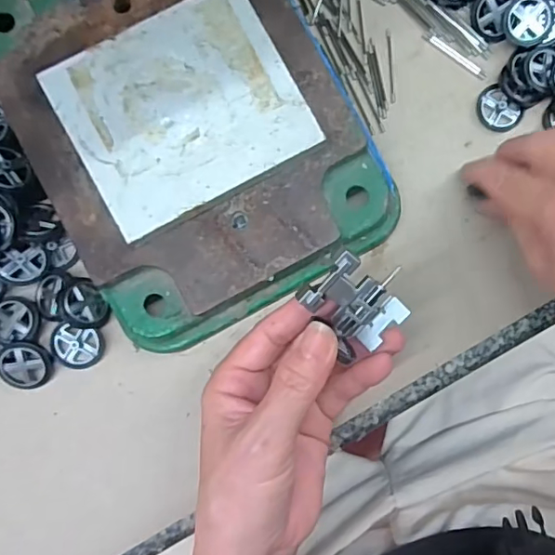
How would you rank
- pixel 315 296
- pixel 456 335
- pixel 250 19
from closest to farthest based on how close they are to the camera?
pixel 315 296 → pixel 250 19 → pixel 456 335

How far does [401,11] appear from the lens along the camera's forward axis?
309 mm

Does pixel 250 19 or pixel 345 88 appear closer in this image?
pixel 250 19

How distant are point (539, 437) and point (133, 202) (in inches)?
14.16

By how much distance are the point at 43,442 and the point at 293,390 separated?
17.4 cm

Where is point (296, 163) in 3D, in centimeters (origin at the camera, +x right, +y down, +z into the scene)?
(1.1, -5.7, 26.6)

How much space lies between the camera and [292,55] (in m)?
0.271

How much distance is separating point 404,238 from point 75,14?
0.676ft

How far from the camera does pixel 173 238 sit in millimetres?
270

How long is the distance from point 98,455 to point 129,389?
0.043m

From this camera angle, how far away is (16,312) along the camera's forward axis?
1.019ft

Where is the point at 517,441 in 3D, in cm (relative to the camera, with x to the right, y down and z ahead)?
(19.9, 13.6, 40.8)

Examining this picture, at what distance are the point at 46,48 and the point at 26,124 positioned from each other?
0.129ft

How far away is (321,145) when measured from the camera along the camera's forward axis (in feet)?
0.842

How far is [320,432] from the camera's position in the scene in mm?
265

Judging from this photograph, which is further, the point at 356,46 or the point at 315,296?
the point at 356,46

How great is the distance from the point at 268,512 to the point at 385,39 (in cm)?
26.5

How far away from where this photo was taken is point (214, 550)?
231 millimetres

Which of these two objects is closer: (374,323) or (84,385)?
(374,323)

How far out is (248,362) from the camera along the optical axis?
0.253m

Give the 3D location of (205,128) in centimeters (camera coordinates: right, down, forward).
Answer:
(-3.3, -7.1, 26.1)

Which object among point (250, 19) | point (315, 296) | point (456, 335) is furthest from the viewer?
point (456, 335)

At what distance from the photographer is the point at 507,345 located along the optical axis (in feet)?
0.939
